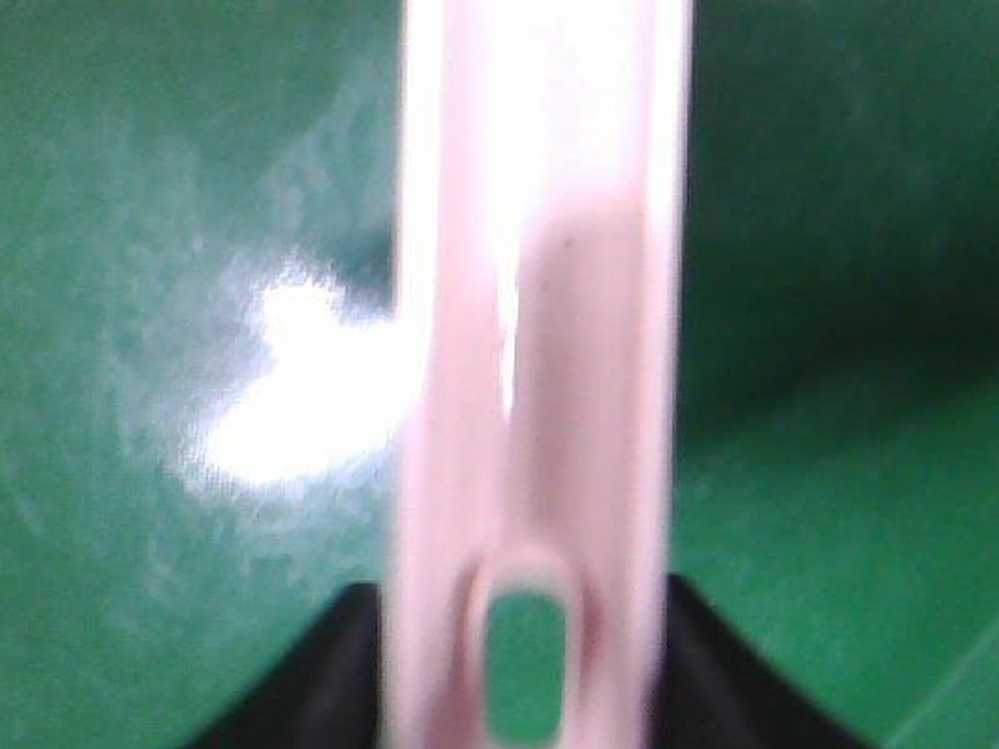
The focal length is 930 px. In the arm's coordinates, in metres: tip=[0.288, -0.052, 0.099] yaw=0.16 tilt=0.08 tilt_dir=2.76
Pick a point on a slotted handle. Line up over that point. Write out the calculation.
Slotted handle: pixel (536, 468)
Where the gripper would land: (513, 641)
Offset right in the picture ≈ 0.002 m
Offset up in the picture ≈ 0.021 m
Picture right, in the arm's axes = (cos(yaw), sin(yaw)) = (cos(0.16), sin(0.16)) = (0.987, 0.159)
Picture up, in the arm's axes = (-sin(yaw), cos(yaw)) = (-0.159, 0.987)
Move = offset right × picture right + offset up × picture up = 0.002 × (0.987, 0.159) + 0.021 × (-0.159, 0.987) = (-0.001, 0.021) m
Target = tip + move = (0.288, -0.052) + (-0.001, 0.021) = (0.287, -0.031) m
Distance to move = √((-0.001)² + 0.021²) = 0.021 m
Lined up already (within 0.02 m)? 0.021 ≥ 0.02, so no
